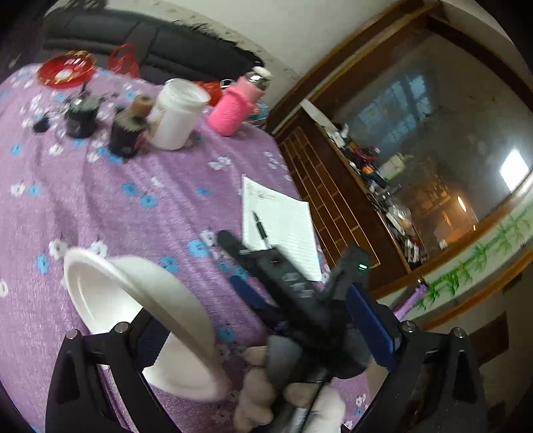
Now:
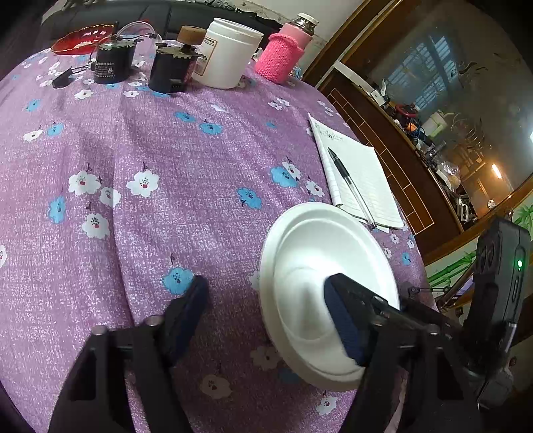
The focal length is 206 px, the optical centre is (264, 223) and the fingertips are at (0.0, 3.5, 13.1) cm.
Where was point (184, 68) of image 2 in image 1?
[133, 138]
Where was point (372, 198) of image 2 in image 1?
[291, 255]
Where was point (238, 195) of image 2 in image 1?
[161, 262]
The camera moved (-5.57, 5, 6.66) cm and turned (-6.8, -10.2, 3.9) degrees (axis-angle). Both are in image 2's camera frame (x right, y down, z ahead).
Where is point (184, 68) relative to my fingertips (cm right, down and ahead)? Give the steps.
Same point in image 1: (133, 138)
Lens distortion: too large to triangulate
Estimated depth ≈ 18.1 cm
Right of the camera ≈ -9.6 cm
Down from the camera ≈ -18.8 cm
Offset = (right, down, depth) − fingertips = (-9.6, -18.8, 18.1) − (0.0, 3.5, 13.1) = (-9.6, -22.3, 5.0) cm
Would closing now pinch that exact spot? no
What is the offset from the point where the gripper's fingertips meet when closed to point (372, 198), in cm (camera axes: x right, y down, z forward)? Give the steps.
Same point in image 1: (291, 255)
Lens distortion: too large to triangulate
Estimated depth ≈ 29.3 cm
Right of the camera ≈ 17.3 cm
Down from the camera ≈ -4.0 cm
Offset = (right, down, depth) − fingertips = (17.3, -4.0, 29.3) − (0.0, 3.5, 13.1) = (17.3, -7.5, 16.2) cm
Would closing now pinch that exact spot? no
